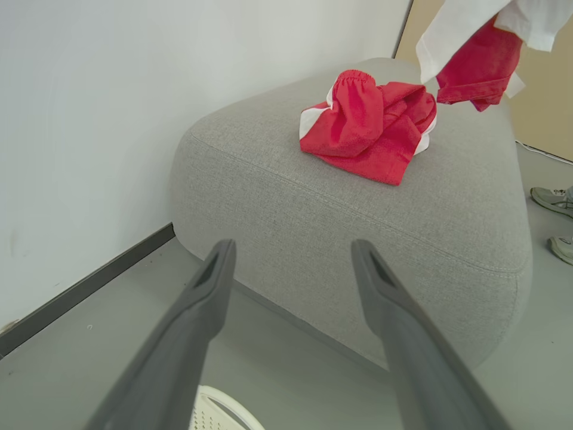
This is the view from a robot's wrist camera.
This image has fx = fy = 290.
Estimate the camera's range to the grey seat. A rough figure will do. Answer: I'd estimate 39cm.
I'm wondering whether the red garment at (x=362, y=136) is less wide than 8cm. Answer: Nope.
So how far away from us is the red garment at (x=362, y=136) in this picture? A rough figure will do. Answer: 34cm from the camera.
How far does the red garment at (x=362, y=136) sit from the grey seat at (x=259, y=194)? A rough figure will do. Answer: Straight line: 15cm.
